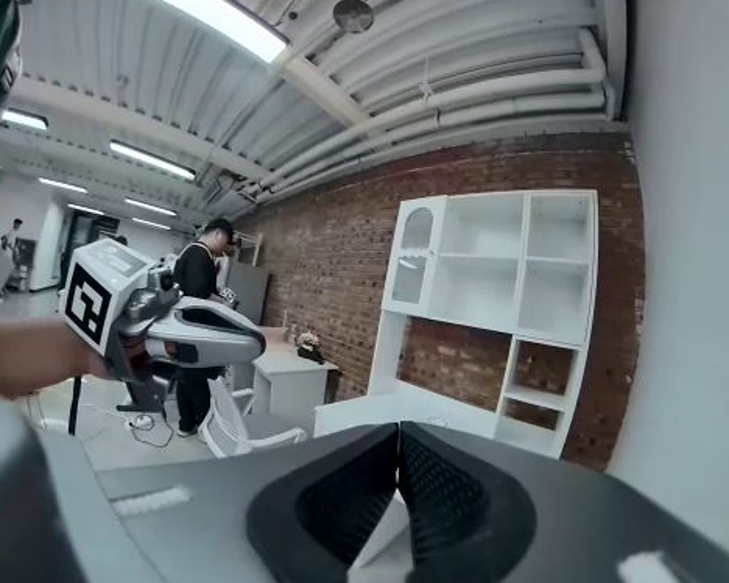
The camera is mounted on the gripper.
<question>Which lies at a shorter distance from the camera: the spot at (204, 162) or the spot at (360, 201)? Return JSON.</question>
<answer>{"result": "spot at (360, 201)"}</answer>
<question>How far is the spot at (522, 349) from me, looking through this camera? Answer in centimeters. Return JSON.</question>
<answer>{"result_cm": 109}</answer>
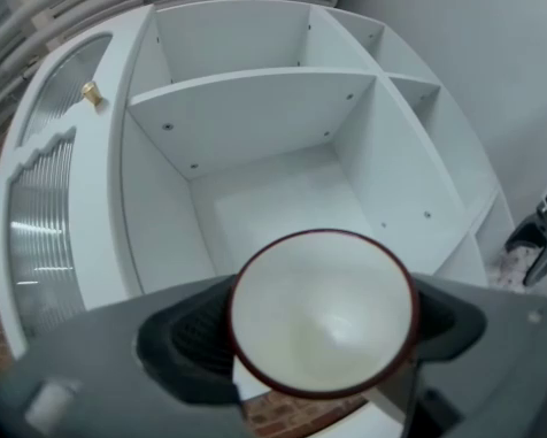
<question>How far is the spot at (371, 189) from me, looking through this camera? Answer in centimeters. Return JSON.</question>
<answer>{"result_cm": 37}</answer>
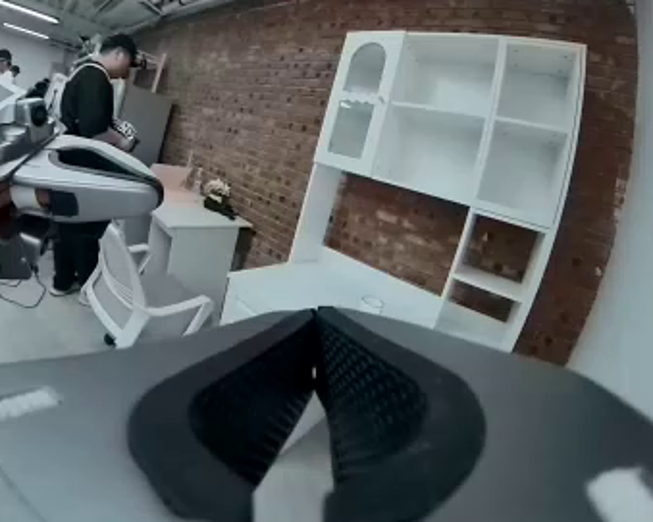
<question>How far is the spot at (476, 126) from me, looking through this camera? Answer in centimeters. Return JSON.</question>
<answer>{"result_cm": 104}</answer>
